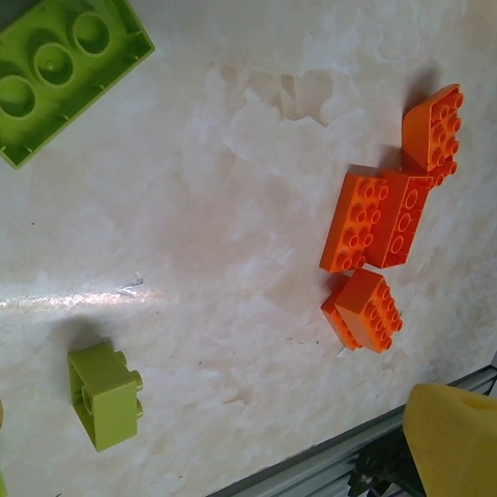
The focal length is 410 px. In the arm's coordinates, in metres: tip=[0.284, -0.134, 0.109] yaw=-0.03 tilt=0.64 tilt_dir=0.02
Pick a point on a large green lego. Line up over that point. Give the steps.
Large green lego: pixel (39, 72)
Going straight down, the gripper lands at: (61, 257)
Offset right in the image ≈ -0.003 m
Offset up in the image ≈ 0.069 m
Image right, in the arm's axes = (cos(yaw), sin(yaw)) = (cos(-0.03), sin(-0.03)) = (1.000, -0.030)
Image up, in the arm's axes = (-sin(yaw), cos(yaw)) = (0.030, 1.000)
Move = offset right × image right + offset up × image up = -0.003 × (1.000, -0.030) + 0.069 × (0.030, 1.000) = (-0.001, 0.069) m
New position = tip + move = (0.284, -0.134) + (-0.001, 0.069) = (0.283, -0.065) m
Length of the move = √((-0.001)² + 0.069²) = 0.069 m
Already lined up (within 0.02 m)? 0.069 ≥ 0.02, so no
